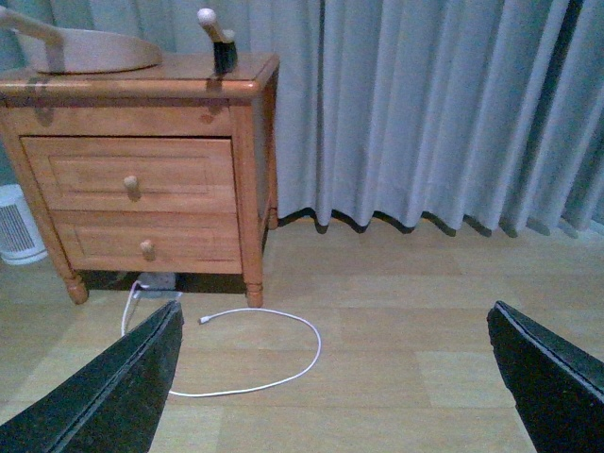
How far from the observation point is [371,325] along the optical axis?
0.84 m

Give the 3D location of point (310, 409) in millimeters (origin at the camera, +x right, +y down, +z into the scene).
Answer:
(17, 316, 664)

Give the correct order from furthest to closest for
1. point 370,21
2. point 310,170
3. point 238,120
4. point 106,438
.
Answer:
point 310,170 → point 370,21 → point 238,120 → point 106,438

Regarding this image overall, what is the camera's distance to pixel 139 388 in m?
0.08

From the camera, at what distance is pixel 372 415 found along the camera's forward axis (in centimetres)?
65.3

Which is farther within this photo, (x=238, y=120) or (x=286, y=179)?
(x=286, y=179)

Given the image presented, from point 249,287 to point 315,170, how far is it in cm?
45.1

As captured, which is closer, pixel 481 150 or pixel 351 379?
pixel 351 379

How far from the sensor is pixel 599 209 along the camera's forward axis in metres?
1.11

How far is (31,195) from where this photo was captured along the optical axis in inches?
27.93

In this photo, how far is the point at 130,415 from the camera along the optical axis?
7.7 cm

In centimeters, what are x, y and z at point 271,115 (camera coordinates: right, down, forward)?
(-7.6, -29.1, 94.7)

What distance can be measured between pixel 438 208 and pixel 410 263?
0.22 metres

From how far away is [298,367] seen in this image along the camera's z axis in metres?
0.73

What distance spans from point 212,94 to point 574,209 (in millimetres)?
1117

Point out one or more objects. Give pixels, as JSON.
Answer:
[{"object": "white cable", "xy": [319, 343]}, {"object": "dustpan", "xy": [86, 48]}]

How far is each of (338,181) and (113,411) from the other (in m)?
1.05

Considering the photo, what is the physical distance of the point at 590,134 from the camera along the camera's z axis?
94.9 centimetres
